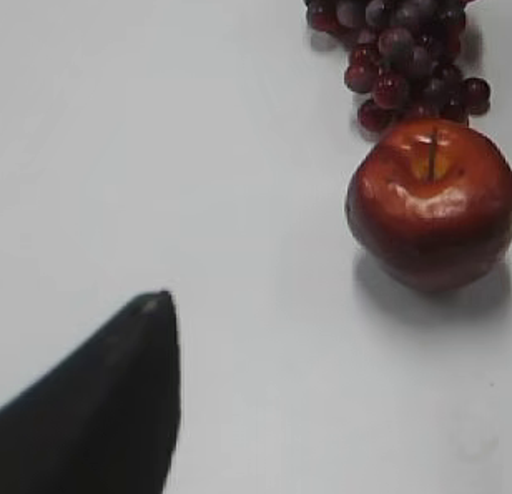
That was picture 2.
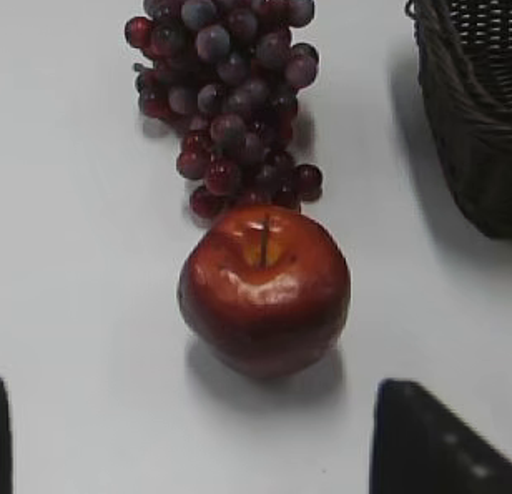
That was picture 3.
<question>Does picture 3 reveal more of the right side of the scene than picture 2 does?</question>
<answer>Yes.</answer>
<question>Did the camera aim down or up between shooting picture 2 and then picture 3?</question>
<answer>Up.</answer>
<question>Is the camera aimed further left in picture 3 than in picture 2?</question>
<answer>No.</answer>
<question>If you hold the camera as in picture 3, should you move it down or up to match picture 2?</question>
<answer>Down.</answer>
